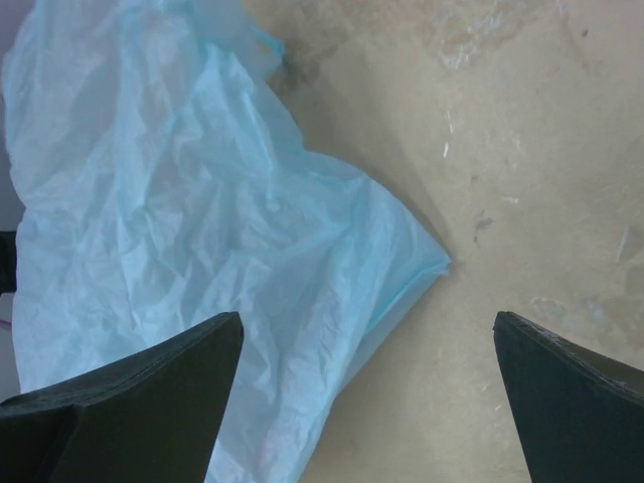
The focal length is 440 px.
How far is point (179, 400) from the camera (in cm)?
10.0
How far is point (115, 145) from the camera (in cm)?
22.8
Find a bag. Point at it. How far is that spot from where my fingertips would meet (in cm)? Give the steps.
Where the fingertips would meet: pixel (365, 325), depth: about 14.8 cm
Bag: pixel (192, 220), depth: about 22.8 cm
Forward = object depth - fingertip depth = 22.8 - 14.8 = 8.0 cm
Right of the fingertips: about -9.2 cm
Down from the fingertips: about -4.0 cm
Straight-line distance = sqrt(forward^2 + right^2 + down^2) = sqrt(8.0^2 + (-9.2)^2 + (-4.0)^2) = 12.8 cm
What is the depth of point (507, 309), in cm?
25.7
